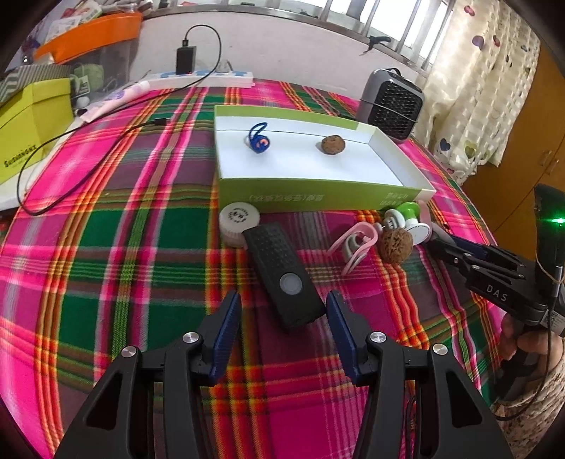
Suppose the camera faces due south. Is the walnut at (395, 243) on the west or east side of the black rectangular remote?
West.
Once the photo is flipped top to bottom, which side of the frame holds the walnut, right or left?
Right.
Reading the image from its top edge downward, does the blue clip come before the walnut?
Yes.
